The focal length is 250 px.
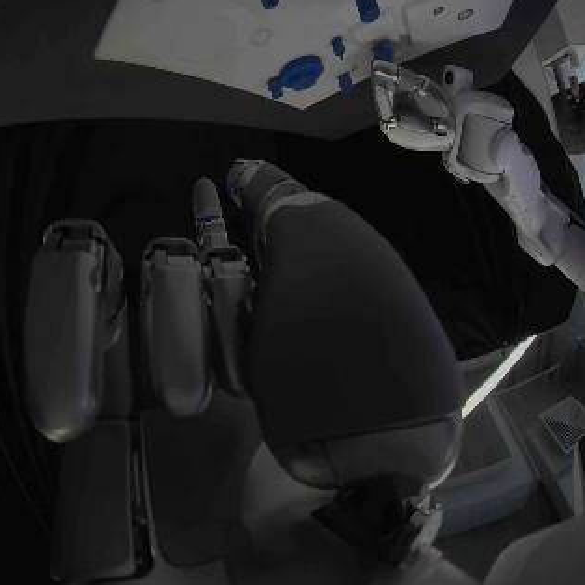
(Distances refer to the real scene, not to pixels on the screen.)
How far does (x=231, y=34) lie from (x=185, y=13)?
5.7 centimetres

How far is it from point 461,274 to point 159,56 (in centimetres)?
127.0

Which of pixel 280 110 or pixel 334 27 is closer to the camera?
pixel 334 27

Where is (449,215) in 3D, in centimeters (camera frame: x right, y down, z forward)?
(72.6, -25.0, 99.9)

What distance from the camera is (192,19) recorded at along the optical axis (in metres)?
0.142

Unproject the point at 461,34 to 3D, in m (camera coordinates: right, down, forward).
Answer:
(0.262, -0.282, 0.236)

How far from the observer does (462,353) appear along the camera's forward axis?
3.739 ft

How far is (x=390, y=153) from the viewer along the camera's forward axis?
3.225ft

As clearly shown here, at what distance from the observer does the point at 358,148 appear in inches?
38.93

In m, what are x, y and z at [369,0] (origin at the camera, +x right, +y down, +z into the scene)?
(0.062, -0.163, 0.123)

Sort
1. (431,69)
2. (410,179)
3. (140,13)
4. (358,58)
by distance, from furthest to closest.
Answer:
(410,179)
(431,69)
(358,58)
(140,13)

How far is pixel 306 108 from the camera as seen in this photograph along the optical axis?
462 mm

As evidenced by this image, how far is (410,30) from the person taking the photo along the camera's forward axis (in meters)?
0.220

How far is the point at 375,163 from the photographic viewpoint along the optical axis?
993 mm

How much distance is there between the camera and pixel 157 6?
114 mm

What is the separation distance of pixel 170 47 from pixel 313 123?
49.1 cm

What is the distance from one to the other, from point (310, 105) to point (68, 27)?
444 mm

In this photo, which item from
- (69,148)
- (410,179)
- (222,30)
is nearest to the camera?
(222,30)

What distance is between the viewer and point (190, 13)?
0.135 meters

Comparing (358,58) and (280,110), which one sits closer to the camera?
(358,58)

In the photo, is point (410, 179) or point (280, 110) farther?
point (410, 179)

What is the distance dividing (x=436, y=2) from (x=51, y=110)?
44.7 cm

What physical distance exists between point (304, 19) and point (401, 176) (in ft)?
3.121
